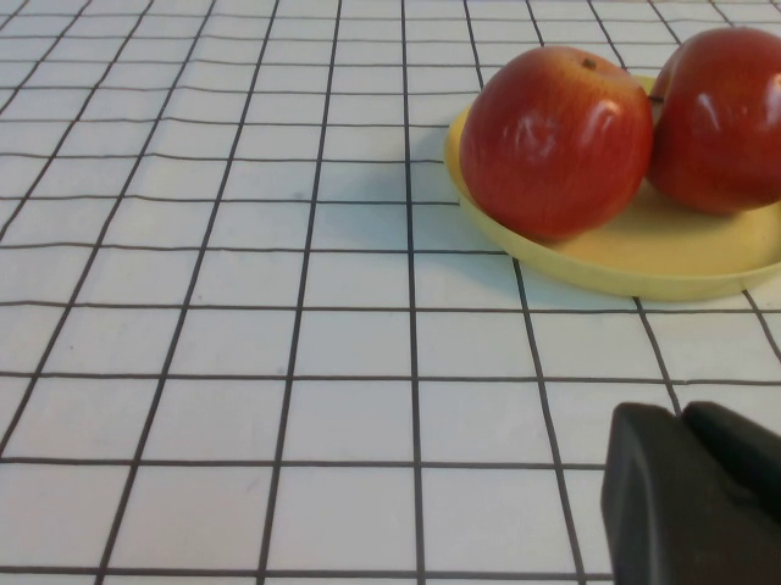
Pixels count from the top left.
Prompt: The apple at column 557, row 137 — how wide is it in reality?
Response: ~3.1 in

